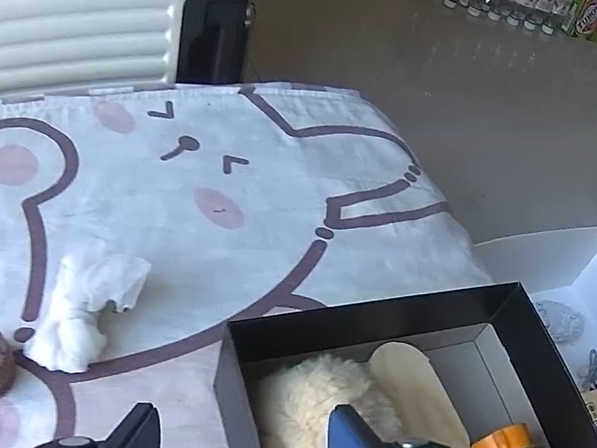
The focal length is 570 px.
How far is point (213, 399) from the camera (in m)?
0.34
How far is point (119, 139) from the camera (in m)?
0.47
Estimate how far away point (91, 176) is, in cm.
44.4
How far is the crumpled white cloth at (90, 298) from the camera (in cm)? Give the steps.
Real span ≈ 8.4 cm
Endpoints: (58, 370), (115, 245)
Apparent span = √((115 − 58)² + (370 − 245)²) = 137 px
Distance from the camera = focal length × real span ÷ apparent span = 570 × 8.4 ÷ 137 = 34.9 cm
